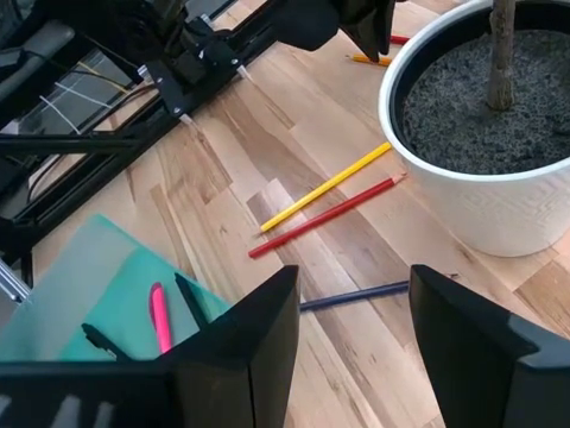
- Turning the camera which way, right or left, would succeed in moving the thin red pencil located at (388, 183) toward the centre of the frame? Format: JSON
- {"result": "right"}
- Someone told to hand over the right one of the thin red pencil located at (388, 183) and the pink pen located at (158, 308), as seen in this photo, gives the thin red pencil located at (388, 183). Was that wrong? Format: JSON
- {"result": "no"}
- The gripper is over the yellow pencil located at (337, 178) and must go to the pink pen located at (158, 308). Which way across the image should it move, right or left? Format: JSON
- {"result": "left"}
